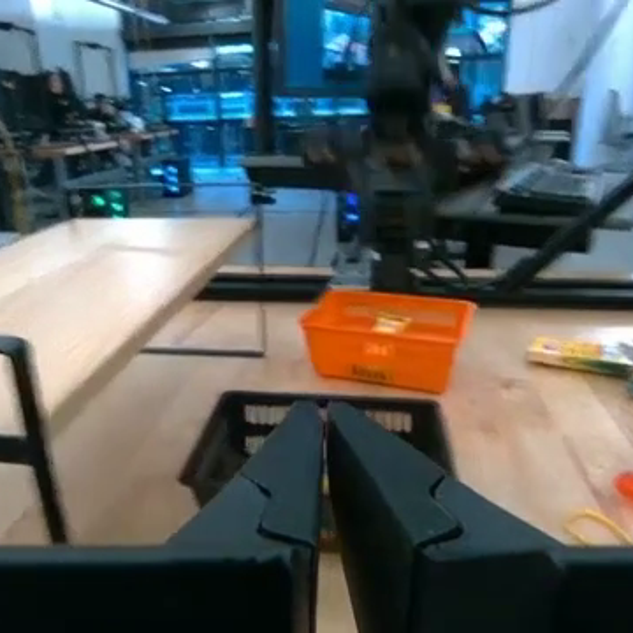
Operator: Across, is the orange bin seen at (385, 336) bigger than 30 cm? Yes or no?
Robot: no
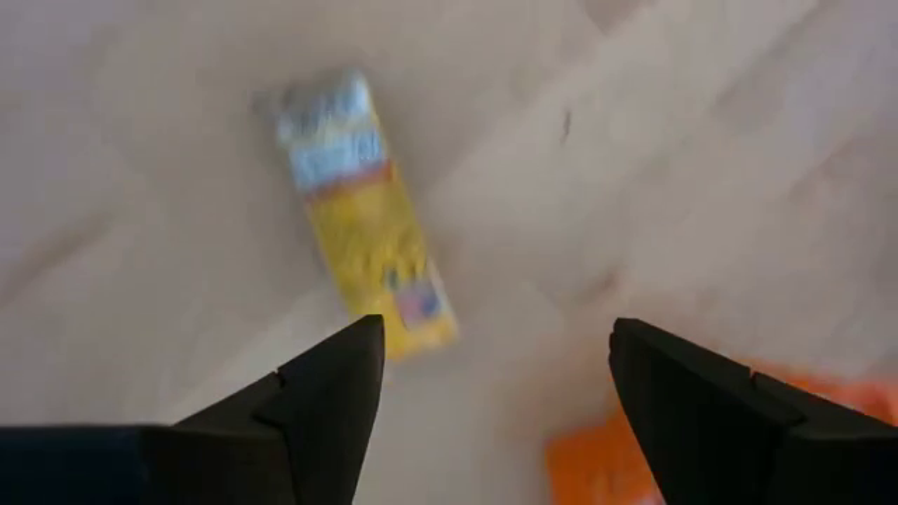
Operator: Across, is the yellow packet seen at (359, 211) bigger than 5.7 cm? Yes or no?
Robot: no
